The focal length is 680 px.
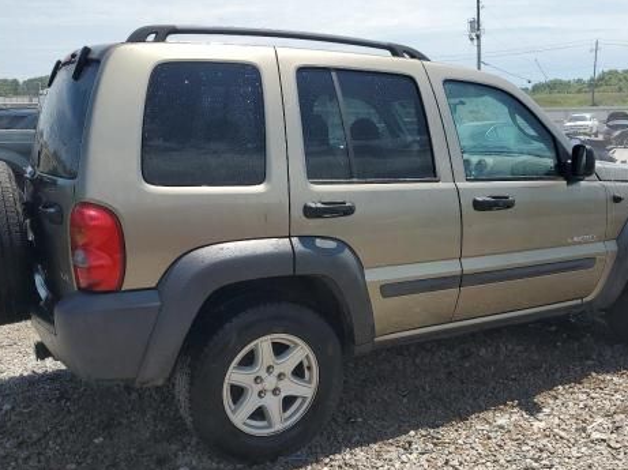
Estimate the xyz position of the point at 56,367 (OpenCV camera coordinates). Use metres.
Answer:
(-1.65, 0.85, 4.38)

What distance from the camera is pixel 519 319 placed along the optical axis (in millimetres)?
4035

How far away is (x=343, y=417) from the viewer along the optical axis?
371 centimetres

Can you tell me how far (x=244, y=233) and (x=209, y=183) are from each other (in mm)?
269

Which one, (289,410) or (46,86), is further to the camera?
(46,86)

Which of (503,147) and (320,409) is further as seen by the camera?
(503,147)

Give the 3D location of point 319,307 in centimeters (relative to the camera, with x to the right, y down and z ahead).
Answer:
(3, 36, 341)

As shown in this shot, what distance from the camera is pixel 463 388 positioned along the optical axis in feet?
13.3

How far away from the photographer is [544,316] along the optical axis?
13.6ft

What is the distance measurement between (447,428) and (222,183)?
1.76m

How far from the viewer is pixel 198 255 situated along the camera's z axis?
2941mm

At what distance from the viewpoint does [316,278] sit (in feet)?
10.8

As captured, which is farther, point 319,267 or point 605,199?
point 605,199

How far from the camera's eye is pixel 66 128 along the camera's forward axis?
3.15 metres

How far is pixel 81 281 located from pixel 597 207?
3025 millimetres

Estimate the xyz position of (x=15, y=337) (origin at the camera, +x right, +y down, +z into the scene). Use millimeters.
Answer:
(-2203, 756, 5075)

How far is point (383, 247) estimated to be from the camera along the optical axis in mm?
3382

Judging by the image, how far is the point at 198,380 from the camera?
303cm

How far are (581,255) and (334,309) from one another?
5.53 ft

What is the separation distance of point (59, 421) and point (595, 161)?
3468 mm

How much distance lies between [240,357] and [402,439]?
99 cm
